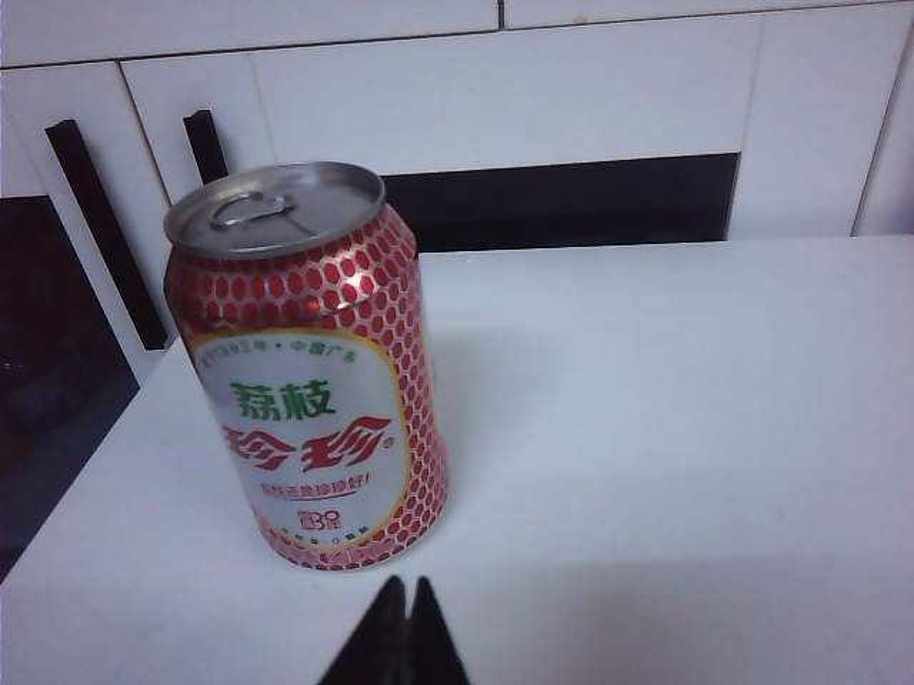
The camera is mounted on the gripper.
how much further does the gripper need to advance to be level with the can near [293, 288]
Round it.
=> About 7 centimeters.
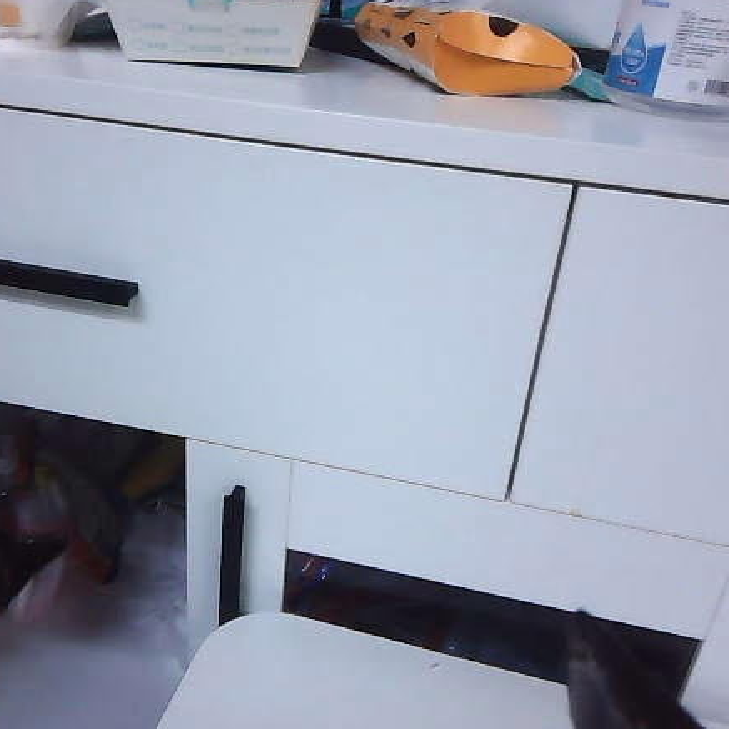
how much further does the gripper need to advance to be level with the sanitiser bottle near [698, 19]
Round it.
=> About 37 centimeters.
